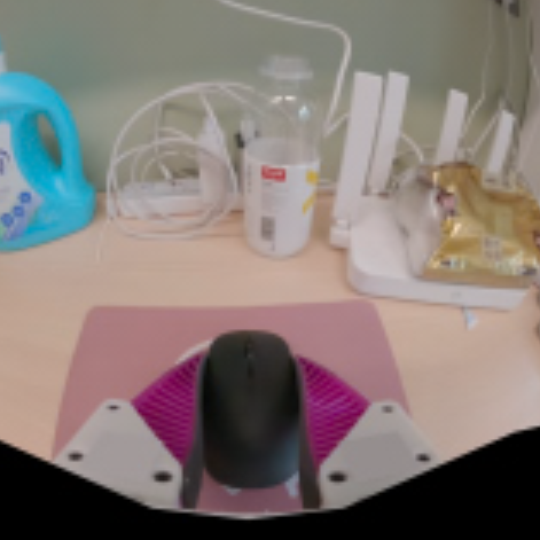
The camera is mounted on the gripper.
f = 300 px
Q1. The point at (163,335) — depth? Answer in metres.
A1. It's roughly 0.23 metres from the lens.

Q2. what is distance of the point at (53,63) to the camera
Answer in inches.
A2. 9 inches, roughly.

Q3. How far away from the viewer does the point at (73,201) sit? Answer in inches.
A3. Around 12 inches.

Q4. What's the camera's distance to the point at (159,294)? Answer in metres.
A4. About 0.26 metres.

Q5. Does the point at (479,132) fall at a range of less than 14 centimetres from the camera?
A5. no

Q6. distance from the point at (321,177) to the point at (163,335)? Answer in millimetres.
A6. ~283 millimetres

